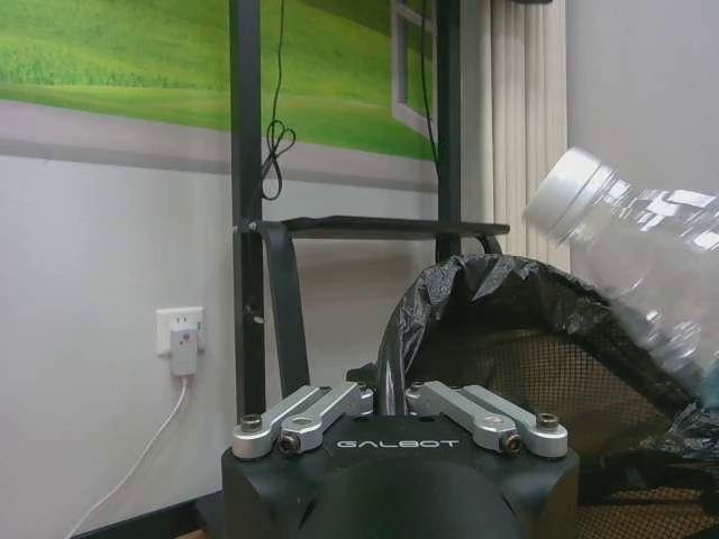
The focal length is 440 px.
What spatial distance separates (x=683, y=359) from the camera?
266mm

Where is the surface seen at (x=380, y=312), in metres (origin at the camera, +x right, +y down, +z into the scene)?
(0.047, 0.093, 1.083)

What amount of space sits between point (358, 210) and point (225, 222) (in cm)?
32.5

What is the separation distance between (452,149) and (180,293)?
68.5 cm

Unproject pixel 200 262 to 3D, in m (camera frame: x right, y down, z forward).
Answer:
(-0.307, -0.024, 0.842)

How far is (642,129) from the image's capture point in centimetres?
115.9

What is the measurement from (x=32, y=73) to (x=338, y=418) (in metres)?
0.822

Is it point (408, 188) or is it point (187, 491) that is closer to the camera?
point (187, 491)

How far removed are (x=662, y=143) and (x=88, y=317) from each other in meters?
1.360

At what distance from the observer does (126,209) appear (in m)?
0.768

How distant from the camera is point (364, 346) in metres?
1.060

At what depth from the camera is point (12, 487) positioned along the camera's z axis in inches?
27.18

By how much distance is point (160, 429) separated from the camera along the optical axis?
0.809 meters

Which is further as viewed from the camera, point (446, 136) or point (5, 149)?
point (446, 136)

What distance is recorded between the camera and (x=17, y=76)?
67.7 cm

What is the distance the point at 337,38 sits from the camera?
998 millimetres

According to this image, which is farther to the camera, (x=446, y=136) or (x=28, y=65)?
(x=446, y=136)
